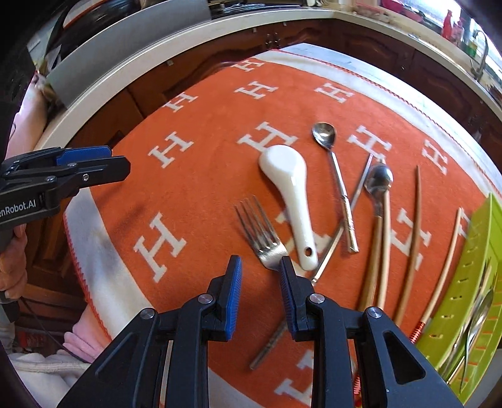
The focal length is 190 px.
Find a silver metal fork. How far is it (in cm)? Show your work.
Position in the image: (262, 237)
Opposite edges: (248, 242), (273, 228)
Size in the image = √((273 − 248)² + (242 − 228)²) = 29 px
Physical size ≈ 2.3 cm
Distance = focal length × physical size ÷ size in the image = 190 × 2.3 ÷ 29 = 15.1 cm
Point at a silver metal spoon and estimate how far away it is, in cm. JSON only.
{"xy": [323, 132], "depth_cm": 18.2}
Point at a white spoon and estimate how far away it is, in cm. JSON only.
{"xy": [281, 163], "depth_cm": 15.8}
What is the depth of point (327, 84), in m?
0.24
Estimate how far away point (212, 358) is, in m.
0.12
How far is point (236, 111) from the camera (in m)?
0.22
